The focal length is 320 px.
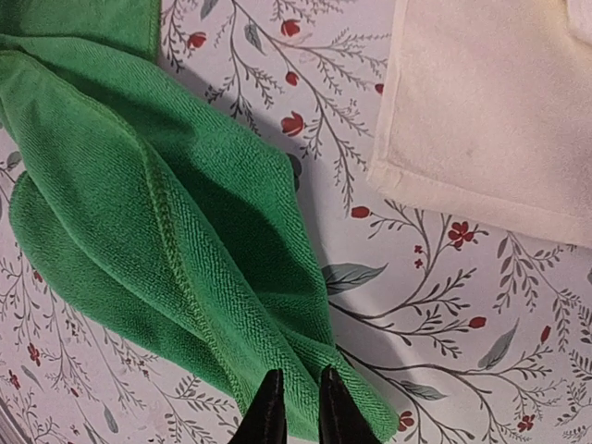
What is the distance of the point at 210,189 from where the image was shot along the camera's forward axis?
138 millimetres

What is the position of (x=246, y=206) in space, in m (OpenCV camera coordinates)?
(-0.023, -0.006, 0.139)

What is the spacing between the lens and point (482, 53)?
0.13m

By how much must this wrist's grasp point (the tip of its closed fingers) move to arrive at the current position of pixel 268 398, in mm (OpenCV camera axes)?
(-9, -8, -23)

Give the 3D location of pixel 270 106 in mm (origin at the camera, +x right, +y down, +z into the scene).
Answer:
(-13, -55, 147)

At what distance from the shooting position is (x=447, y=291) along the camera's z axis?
0.14 meters

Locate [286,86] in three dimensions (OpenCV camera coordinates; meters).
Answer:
(-0.006, -0.066, 0.146)

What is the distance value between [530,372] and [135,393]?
0.24 m

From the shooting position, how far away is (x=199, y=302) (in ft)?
0.40

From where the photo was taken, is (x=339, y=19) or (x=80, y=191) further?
(x=339, y=19)

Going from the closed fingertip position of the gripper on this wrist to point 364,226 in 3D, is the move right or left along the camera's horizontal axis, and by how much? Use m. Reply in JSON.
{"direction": "right", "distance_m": 0.030}

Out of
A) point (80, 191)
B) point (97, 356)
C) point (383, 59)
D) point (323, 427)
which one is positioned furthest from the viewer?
point (97, 356)

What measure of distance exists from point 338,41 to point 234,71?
5.6 centimetres

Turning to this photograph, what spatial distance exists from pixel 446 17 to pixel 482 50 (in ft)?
0.09

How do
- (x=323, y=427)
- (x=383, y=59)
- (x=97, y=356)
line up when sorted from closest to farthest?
(x=323, y=427)
(x=383, y=59)
(x=97, y=356)

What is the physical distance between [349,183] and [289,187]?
2.8cm

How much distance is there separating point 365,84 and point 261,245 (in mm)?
92

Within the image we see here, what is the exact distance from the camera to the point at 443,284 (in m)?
0.14

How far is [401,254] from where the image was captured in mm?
142

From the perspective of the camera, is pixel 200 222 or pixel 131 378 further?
pixel 131 378

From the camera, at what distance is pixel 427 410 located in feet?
0.46

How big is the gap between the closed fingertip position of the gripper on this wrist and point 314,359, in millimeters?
38

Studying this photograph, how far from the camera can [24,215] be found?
0.382 feet

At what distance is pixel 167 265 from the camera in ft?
0.39

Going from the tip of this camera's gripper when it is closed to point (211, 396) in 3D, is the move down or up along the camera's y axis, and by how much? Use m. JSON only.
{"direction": "down", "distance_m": 0.047}

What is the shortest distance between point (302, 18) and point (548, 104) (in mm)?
143

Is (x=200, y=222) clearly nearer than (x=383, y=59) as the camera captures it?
Yes
